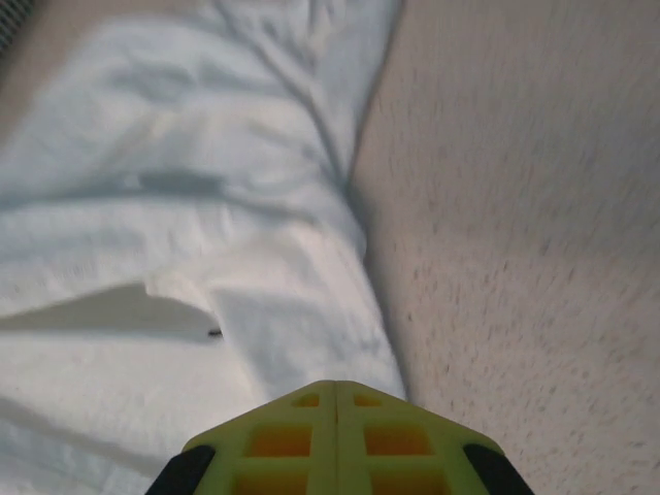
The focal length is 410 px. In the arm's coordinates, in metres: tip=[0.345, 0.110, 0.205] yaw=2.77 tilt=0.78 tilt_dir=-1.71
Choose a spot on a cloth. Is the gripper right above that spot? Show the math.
Cloth: pixel (182, 160)
Spot straight below the gripper: (400, 383)
Offset right in the image ~ -0.186 m
Offset up in the image ~ 0.194 m
Image right, in the arm's axes = (cos(yaw), sin(yaw)) = (cos(2.77), sin(2.77)) = (-0.932, 0.363)
Image up, in the arm's axes = (-sin(yaw), cos(yaw)) = (-0.363, -0.932)
Move = offset right * image right + offset up * image up = -0.186 * (-0.932, 0.363) + 0.194 * (-0.363, -0.932) = (0.103, -0.248) m
New position = tip + move = (0.345, 0.110) + (0.103, -0.248) = (0.448, -0.138) m
Length of the move = sqrt(0.103**2 + (-0.248)**2) = 0.269 m
Lined up (within 0.02 m)? 0.269 >= 0.02, so no
